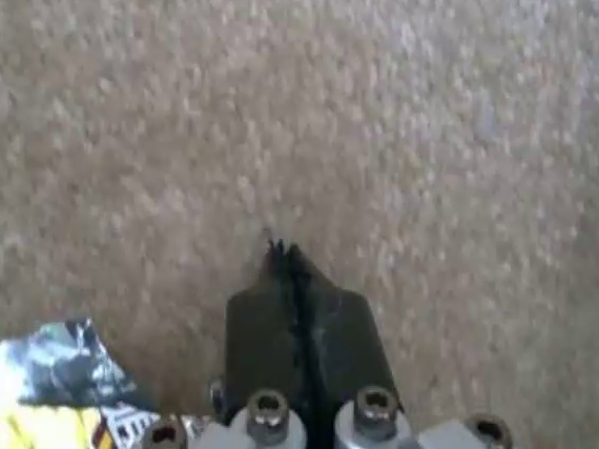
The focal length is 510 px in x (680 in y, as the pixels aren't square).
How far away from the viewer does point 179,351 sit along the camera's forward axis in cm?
11.4

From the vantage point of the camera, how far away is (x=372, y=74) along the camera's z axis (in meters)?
0.143

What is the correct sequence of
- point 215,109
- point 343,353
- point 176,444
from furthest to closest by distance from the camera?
point 215,109, point 343,353, point 176,444

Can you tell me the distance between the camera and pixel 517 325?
142 millimetres

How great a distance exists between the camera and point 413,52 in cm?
14.9

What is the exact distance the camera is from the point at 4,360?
0.328 ft

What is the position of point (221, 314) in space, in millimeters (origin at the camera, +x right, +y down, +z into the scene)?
(-19, 16, 119)

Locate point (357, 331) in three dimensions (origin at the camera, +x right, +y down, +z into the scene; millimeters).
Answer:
(12, 18, 112)

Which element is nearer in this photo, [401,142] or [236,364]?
[236,364]

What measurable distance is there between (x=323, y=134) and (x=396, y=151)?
0.068 feet

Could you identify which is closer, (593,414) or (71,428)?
(71,428)

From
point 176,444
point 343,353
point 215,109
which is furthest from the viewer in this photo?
point 215,109

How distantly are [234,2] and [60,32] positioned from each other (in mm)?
44

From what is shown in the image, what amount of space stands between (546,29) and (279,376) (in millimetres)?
119

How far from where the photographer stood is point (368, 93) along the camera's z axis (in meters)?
0.142

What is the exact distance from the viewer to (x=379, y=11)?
14.8 cm

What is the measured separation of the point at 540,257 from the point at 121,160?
4.47 inches

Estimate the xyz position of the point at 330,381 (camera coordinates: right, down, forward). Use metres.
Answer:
(0.006, 0.024, 0.102)

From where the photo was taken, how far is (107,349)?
0.109m

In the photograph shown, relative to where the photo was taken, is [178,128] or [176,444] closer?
[176,444]

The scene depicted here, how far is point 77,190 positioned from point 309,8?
7.0 cm

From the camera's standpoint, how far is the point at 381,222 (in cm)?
13.6
